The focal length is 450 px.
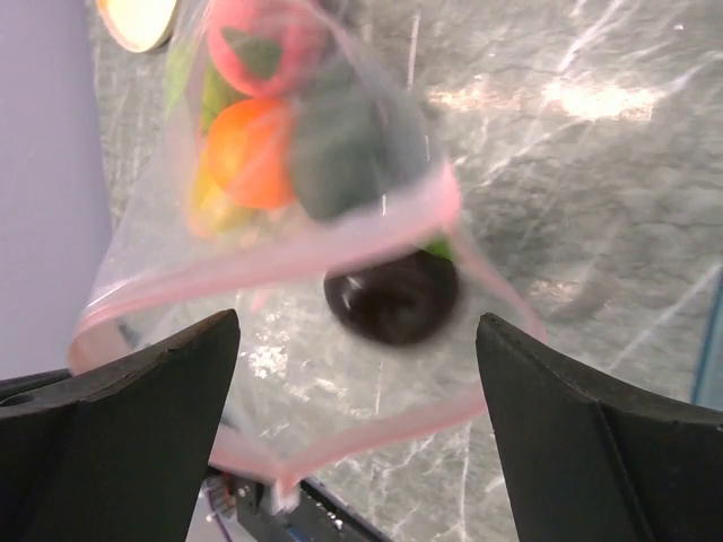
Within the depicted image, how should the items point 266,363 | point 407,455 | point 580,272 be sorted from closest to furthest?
point 580,272, point 407,455, point 266,363

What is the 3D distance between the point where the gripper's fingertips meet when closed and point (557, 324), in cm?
14.0

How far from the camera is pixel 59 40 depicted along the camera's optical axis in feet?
1.834

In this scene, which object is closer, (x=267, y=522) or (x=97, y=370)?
(x=97, y=370)

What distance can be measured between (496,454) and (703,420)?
24.8cm

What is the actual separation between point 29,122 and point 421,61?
55.6 centimetres

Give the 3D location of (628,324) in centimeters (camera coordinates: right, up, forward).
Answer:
(12.7, -2.7, 21.6)

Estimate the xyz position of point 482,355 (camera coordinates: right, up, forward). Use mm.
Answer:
(36, -27, 140)

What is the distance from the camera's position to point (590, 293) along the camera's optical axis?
22.5 cm

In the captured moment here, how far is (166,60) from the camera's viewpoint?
43.9 centimetres

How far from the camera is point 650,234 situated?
20.2cm

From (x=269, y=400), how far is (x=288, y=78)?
1.003ft

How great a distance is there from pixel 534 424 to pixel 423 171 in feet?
0.658

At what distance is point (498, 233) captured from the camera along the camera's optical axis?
25.0 cm

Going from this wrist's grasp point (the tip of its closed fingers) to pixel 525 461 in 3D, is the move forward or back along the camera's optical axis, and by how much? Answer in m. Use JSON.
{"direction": "back", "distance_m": 0.048}

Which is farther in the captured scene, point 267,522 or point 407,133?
point 267,522

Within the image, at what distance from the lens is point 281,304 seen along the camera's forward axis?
0.399 meters

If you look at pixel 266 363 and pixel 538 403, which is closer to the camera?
pixel 538 403

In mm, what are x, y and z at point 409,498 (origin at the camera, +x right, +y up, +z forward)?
(30, -179, 343)

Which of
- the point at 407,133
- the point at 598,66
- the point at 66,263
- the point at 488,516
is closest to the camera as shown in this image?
the point at 598,66

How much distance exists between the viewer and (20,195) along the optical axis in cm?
57.1

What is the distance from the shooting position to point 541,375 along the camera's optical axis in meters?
0.092

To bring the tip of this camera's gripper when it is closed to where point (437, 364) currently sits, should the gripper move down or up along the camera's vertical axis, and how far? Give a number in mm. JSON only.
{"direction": "down", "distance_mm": 46}

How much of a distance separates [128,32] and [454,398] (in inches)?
19.20

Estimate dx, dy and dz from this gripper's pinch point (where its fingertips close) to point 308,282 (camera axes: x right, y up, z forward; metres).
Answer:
(-0.045, 0.007, 0.218)

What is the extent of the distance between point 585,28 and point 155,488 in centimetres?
24.0

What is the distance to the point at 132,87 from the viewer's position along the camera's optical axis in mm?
501
